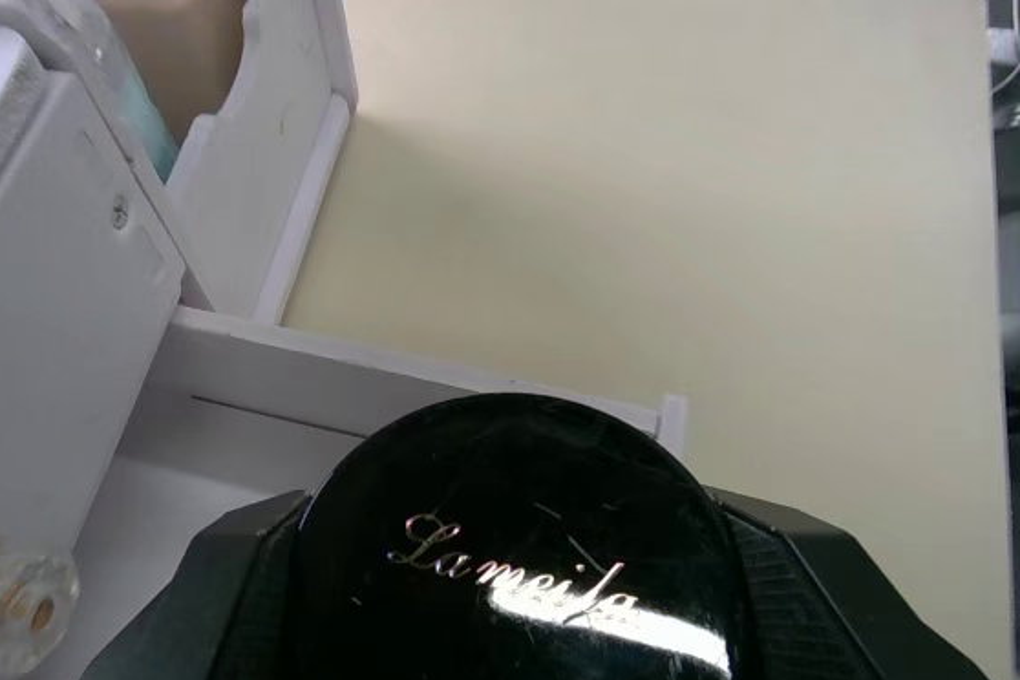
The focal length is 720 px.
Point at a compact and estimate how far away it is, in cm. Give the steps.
Pixel: (516, 613)
Edges: (291, 622), (741, 622)
Span in the image = 741 - 291 = 450 px
Actual span ~ 4.7 cm
Depth = focal length * actual span / span in the image = 720 * 4.7 / 450 = 7.5 cm
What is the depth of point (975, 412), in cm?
19.1
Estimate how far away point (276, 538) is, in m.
0.08
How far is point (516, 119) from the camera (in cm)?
24.7
